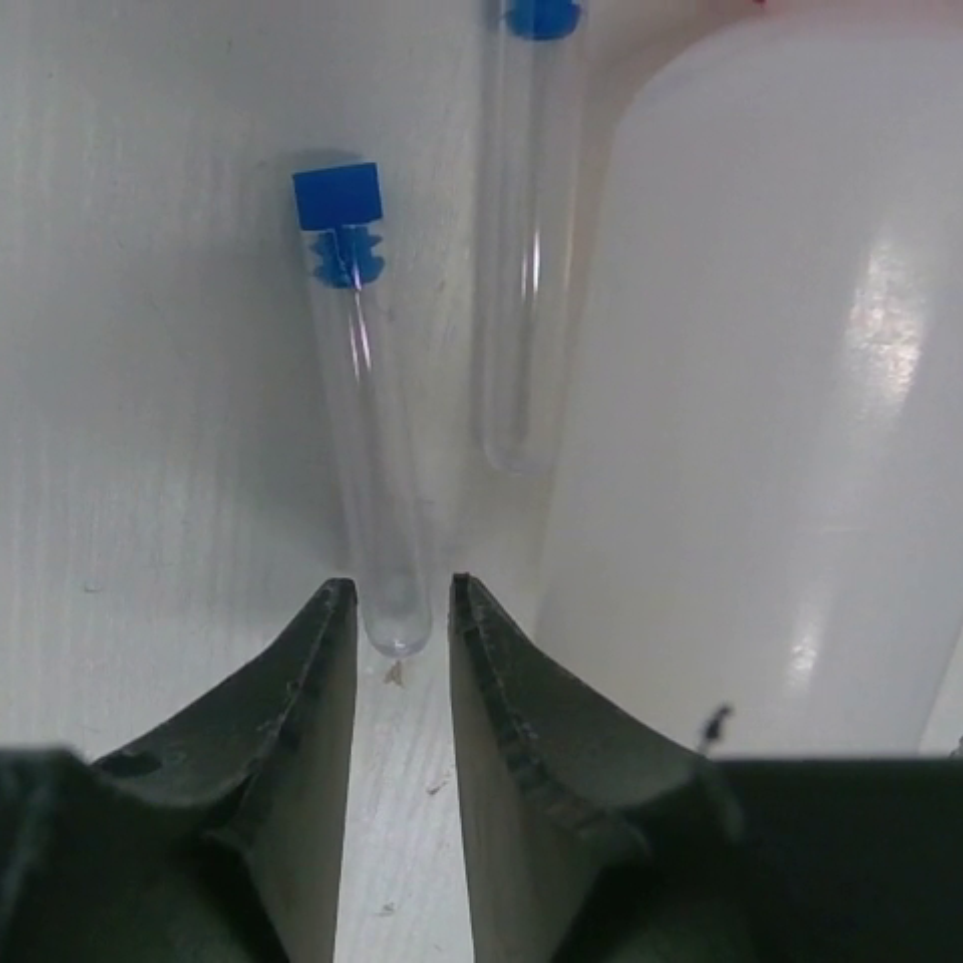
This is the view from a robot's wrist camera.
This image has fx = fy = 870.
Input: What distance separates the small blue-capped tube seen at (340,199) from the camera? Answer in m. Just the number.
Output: 0.128
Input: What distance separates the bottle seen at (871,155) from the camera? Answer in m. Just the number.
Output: 0.092
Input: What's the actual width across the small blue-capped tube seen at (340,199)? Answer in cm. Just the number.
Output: 1.3
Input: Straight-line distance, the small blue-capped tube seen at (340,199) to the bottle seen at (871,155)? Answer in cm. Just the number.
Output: 7.0
